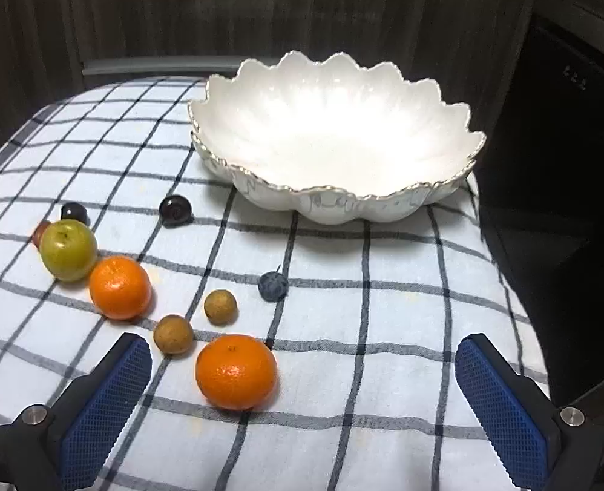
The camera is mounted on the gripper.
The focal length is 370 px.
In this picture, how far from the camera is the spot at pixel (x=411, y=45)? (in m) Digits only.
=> 0.670
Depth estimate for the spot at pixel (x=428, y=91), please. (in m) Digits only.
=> 0.395
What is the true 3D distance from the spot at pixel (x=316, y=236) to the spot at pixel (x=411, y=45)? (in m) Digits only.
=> 0.584
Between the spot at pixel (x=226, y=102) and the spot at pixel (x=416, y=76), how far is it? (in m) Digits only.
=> 0.520
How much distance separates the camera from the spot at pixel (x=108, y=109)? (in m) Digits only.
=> 0.440
